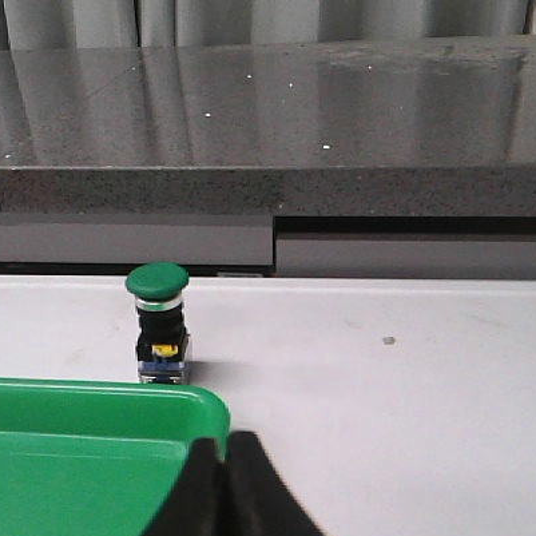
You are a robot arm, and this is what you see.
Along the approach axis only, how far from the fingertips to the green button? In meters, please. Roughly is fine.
0.27m
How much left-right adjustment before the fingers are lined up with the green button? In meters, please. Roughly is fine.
left by 0.04m
